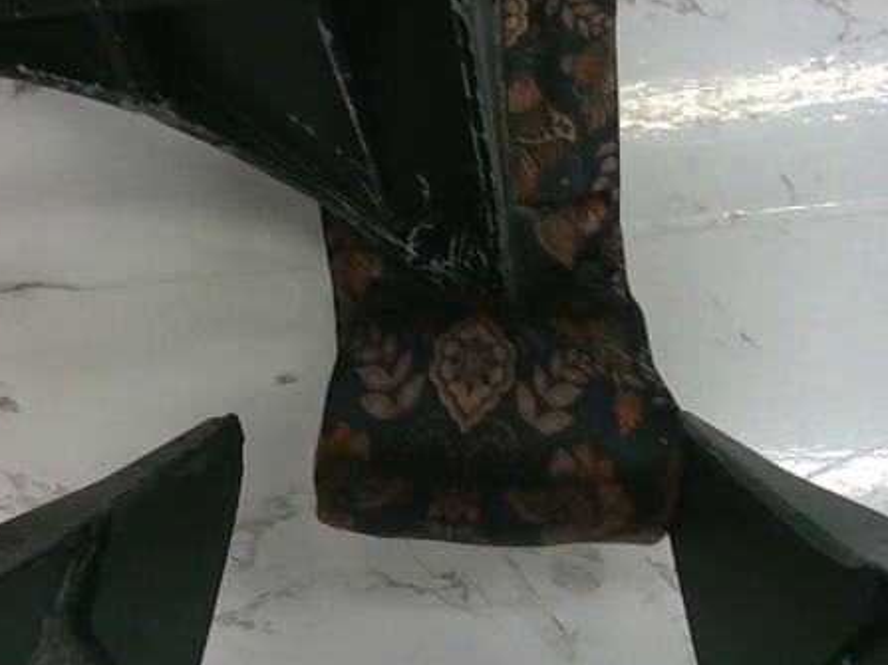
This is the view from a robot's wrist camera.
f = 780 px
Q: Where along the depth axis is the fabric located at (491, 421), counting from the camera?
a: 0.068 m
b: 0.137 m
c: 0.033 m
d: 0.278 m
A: b: 0.137 m
